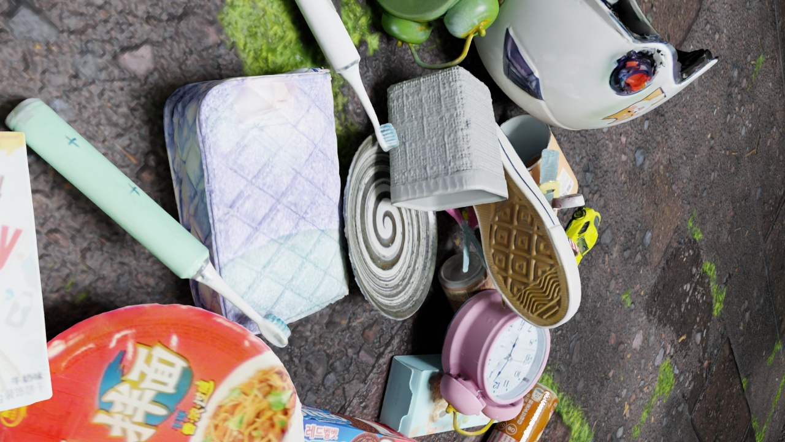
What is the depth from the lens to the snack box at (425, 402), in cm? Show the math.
Opposite edges: (379, 419), (489, 419)
Real size across the line of sight ≈ 12.9 cm
Apparent size = 489 - 379 = 110 px
Focal length ≈ 560 px
Distance from the camera = focal length · real size / apparent size = 560 · 12.9 / 110 = 65.7 cm
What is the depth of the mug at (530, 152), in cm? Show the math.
Opposite edges: (517, 115), (567, 195)
Real size across the line of sight ≈ 11.4 cm
Apparent size = √((567 - 517)² + (195 - 115)²) = 94 px
Distance from the camera = focal length · real size / apparent size = 560 · 11.4 / 94 = 67.9 cm
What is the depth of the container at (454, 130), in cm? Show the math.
Opposite edges: (447, 68), (447, 209)
Real size across the line of sight ≈ 13.2 cm
Apparent size = 209 - 68 = 141 px
Distance from the camera = focal length · real size / apparent size = 560 · 13.2 / 141 = 52.4 cm
